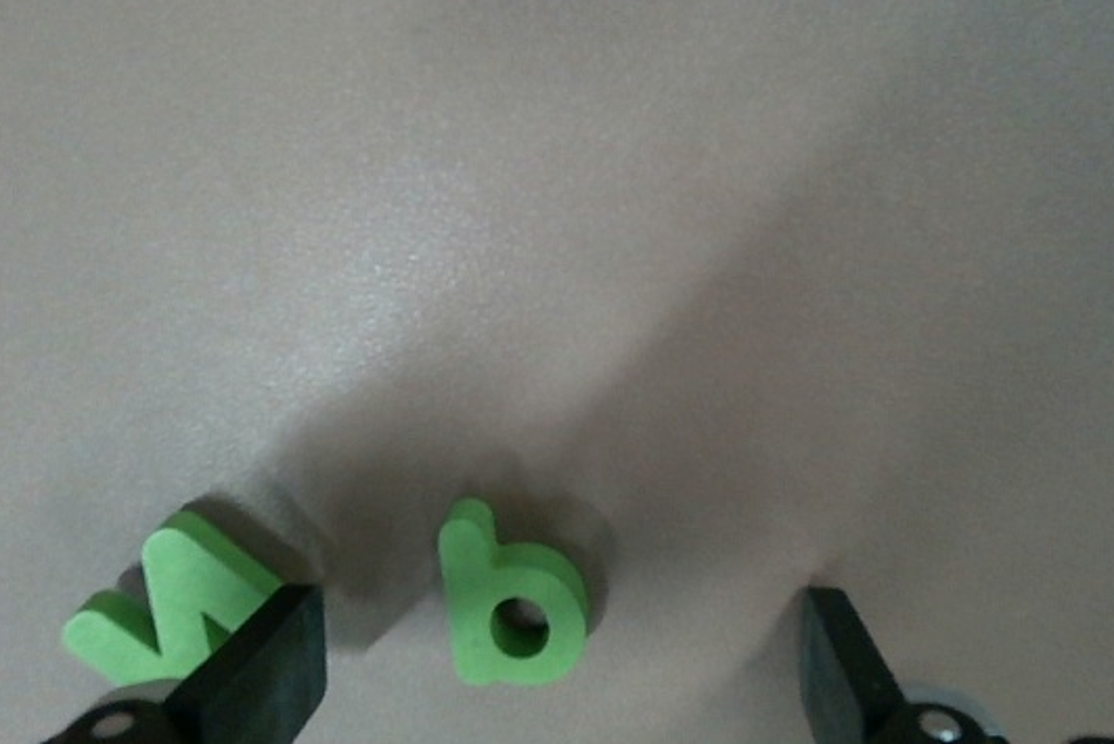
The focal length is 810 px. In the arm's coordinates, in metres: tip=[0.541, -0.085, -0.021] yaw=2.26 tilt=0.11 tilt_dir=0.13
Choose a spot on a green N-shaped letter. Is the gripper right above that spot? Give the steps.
Green N-shaped letter: at (206, 583)
Spot straight below the gripper: (565, 626)
Error right in the image ≈ -0.061 m
Error up in the image ≈ 0.020 m
Image right, in the arm's axes = (cos(yaw), sin(yaw)) = (cos(2.26), sin(2.26)) = (-0.636, 0.772)
Image up, in the arm's axes = (-sin(yaw), cos(yaw)) = (-0.772, -0.636)
Move = error right * image right + error up * image up = -0.061 * (-0.636, 0.772) + 0.020 * (-0.772, -0.636) = (0.023, -0.060) m
New position = tip + move = (0.541, -0.085) + (0.023, -0.060) = (0.564, -0.145) m
Distance to move = sqrt(0.023^2 + (-0.060)^2) = 0.064 m
Lined up (within 0.02 m)? 0.064 >= 0.02, so no
